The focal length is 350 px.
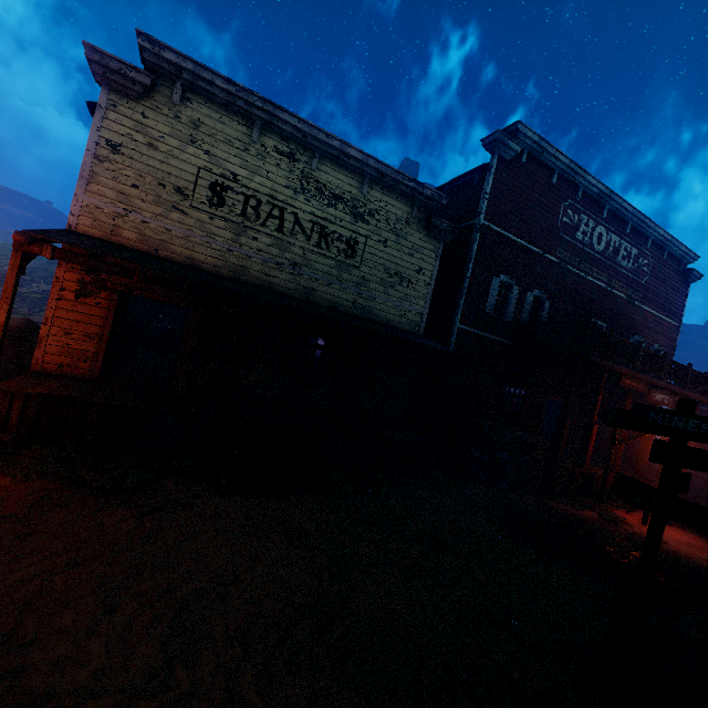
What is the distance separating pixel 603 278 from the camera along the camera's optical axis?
1673 centimetres

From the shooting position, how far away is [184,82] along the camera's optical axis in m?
8.54

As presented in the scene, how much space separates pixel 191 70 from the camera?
8.41 m

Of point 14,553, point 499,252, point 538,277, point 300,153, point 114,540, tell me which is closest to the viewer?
point 14,553

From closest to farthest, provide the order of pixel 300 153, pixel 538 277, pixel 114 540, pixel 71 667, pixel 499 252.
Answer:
pixel 71 667 < pixel 114 540 < pixel 300 153 < pixel 499 252 < pixel 538 277

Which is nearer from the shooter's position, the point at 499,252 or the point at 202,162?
the point at 202,162

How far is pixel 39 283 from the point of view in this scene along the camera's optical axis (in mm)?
36156

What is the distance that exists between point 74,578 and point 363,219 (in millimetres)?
10312

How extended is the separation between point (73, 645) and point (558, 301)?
17.5 m

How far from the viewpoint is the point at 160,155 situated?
28.1 feet

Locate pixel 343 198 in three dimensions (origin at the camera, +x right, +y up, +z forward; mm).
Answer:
(-317, 4692, 10688)

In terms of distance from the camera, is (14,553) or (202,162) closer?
(14,553)

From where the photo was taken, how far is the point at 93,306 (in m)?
8.27

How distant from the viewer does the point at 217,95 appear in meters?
8.84

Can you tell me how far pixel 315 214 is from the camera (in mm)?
10352

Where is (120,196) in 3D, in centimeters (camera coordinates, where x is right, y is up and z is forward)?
(-548, 369, 830)

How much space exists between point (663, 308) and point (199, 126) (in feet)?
76.6

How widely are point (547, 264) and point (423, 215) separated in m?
6.61

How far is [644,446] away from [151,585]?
58.5 ft

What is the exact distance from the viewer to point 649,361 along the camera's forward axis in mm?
13445

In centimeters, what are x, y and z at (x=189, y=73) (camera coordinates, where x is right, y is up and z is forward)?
(-394, 673, 849)

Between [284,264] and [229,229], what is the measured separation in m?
1.69

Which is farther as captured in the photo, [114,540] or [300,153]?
[300,153]
